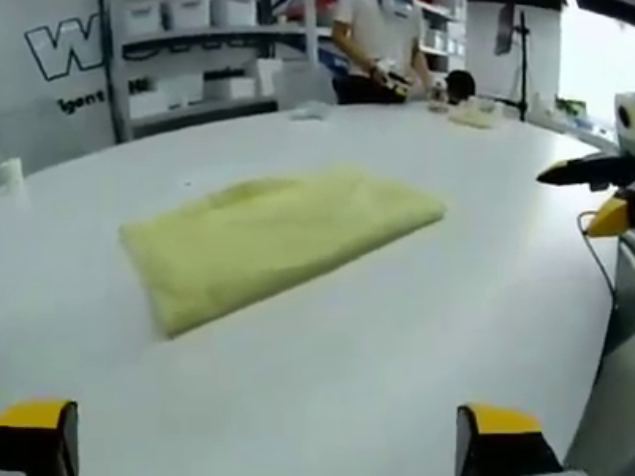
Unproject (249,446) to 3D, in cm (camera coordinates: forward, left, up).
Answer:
(15.9, 3.5, -11.6)

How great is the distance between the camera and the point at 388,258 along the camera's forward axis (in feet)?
1.10

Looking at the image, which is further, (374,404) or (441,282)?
(441,282)

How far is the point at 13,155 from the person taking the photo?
728 mm

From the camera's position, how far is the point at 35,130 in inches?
33.84

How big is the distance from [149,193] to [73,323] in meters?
0.31

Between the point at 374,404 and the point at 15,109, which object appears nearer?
the point at 374,404

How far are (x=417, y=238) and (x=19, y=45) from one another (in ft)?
9.09

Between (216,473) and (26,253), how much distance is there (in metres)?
0.41

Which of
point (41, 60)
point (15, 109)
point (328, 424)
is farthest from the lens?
point (41, 60)

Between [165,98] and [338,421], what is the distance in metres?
2.25

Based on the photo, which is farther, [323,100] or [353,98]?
[323,100]

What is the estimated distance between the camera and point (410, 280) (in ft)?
0.99

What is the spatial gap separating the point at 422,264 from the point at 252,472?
0.25m

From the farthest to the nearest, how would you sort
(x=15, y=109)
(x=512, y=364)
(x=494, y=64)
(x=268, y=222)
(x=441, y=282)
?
(x=494, y=64) → (x=15, y=109) → (x=268, y=222) → (x=441, y=282) → (x=512, y=364)

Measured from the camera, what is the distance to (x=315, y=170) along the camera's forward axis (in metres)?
0.59

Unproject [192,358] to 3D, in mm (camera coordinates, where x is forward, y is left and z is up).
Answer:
(214, 87, -85)

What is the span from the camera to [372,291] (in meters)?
0.29

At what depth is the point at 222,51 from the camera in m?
2.54

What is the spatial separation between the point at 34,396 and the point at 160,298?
0.14m

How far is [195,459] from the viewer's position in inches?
5.80

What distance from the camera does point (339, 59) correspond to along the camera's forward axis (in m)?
3.31

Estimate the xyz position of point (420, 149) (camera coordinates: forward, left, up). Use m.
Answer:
(0.757, -0.248, 0.210)
